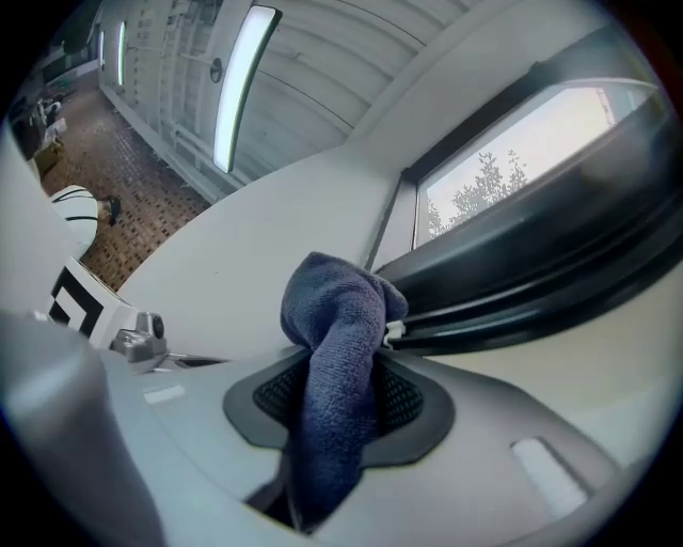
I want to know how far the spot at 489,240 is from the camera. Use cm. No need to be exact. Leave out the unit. 9
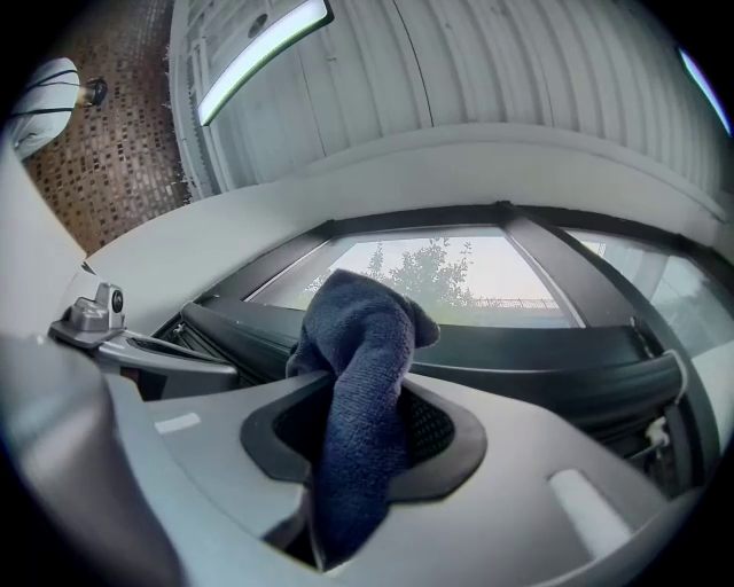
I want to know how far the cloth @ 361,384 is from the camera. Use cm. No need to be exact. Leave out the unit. 7
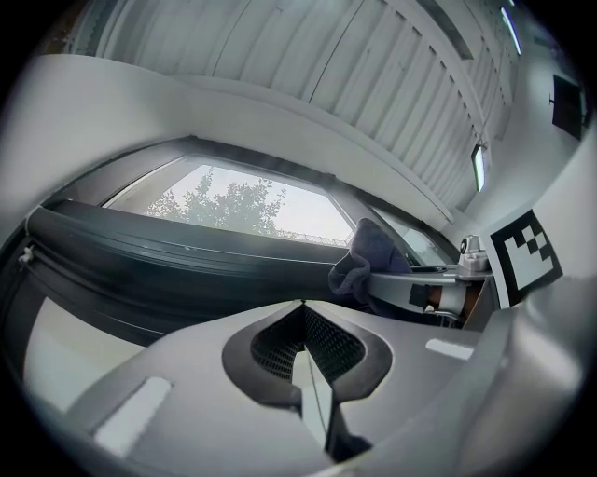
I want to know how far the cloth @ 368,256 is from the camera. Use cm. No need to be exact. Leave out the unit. 15
